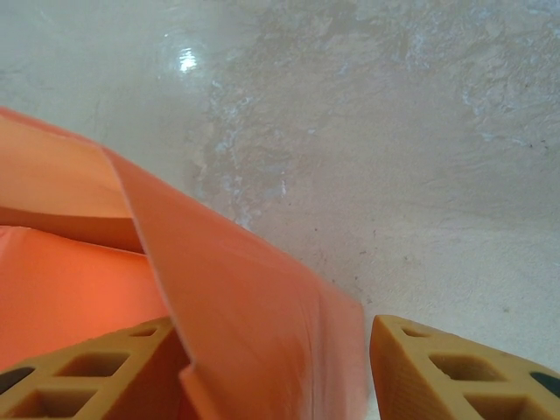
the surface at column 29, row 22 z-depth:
0.39 m.
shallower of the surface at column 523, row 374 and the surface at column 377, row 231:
The surface at column 523, row 374.
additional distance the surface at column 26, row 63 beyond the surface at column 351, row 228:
0.14 m.
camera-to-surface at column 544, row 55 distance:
0.21 m.
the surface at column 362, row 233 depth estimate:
0.23 m.
